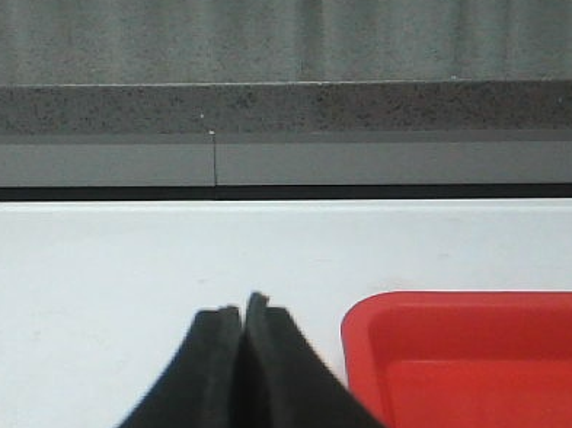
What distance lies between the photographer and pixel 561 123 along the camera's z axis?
1.754 feet

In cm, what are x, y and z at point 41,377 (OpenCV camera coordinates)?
(-13.2, 8.8, 38.2)

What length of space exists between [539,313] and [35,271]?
0.313m

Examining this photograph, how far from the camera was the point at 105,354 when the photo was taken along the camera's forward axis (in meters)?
0.398

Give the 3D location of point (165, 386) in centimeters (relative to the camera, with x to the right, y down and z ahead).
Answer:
(-1.6, 2.3, 9.4)

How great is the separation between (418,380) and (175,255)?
19.2 cm

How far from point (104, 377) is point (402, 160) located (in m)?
0.293

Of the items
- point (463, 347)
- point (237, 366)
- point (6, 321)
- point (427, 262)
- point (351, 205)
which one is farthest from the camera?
point (351, 205)

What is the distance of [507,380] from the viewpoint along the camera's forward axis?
14.98 inches

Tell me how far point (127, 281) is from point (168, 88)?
0.149m

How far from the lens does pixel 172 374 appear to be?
3.84 inches

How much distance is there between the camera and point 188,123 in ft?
1.746

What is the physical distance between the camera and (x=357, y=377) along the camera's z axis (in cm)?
33.7

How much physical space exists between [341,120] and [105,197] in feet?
0.658

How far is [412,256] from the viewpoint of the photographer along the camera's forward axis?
493 millimetres

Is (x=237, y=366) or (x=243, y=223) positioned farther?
(x=243, y=223)

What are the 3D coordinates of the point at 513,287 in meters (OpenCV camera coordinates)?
(0.142, 0.046, 0.461)

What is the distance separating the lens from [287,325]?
0.372 feet

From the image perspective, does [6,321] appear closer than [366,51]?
Yes

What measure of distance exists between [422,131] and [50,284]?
0.288 meters

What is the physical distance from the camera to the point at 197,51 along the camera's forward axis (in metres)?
0.599

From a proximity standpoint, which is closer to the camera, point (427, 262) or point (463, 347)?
point (463, 347)

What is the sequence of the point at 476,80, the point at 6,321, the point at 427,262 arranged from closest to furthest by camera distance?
the point at 6,321
the point at 427,262
the point at 476,80
